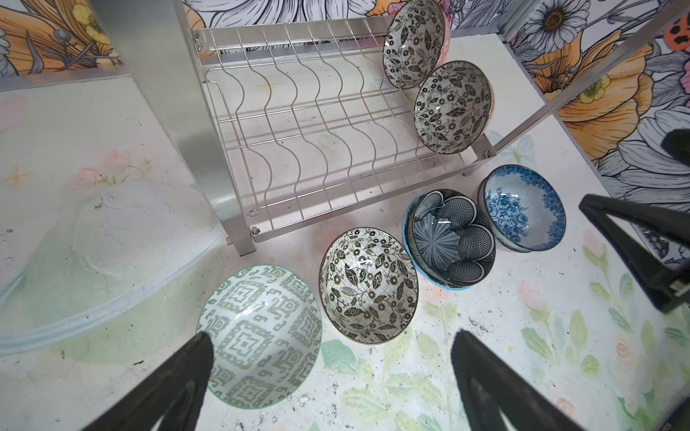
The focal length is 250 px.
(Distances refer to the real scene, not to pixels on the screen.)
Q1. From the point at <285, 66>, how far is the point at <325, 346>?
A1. 0.413 m

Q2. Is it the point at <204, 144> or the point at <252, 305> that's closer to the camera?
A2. the point at <204, 144>

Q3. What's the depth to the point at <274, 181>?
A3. 0.350 m

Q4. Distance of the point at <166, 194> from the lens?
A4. 0.309 m

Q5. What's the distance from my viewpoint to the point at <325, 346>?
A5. 0.302 m

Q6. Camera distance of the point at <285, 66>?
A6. 0.419 m

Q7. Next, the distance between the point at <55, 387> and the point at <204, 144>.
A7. 0.304 m

